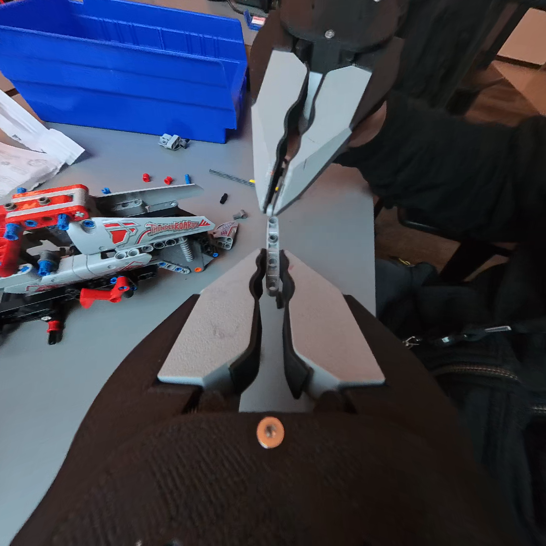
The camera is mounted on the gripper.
**Question:** Report the depth value at the spot at pixel <144, 470>. Reply in plain English.
**Answer:** The spot at pixel <144, 470> sits about 4.4 cm away.

**Question:** Depth of the spot at pixel <537, 208> from the viewer? Reply in plain English.
**Answer:** I'd estimate 25.4 cm.

**Question:** From the camera's viewpoint, is the spot at pixel <539, 282> closer in than the spot at pixel <159, 467>? Return a boolean.
**Answer:** False

**Question:** I'm wondering how far the spot at pixel <532, 542> is from the spot at pixel <437, 192>. Reply in plain English.
**Answer:** 30.5 cm

**Question:** Q: distance between the spot at pixel <537, 208> and the spot at pixel <539, 282>? Reply in plain English.
**Answer:** Close to 10.3 cm.

